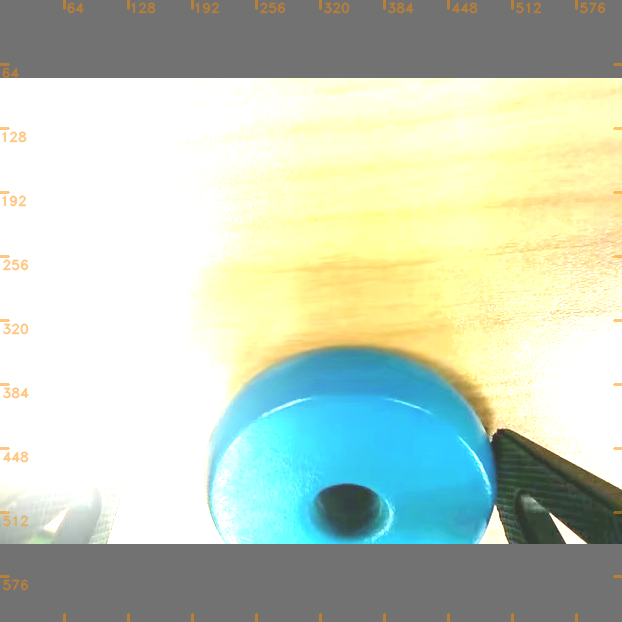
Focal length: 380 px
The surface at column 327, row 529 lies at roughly 8.7 centimetres from the camera.
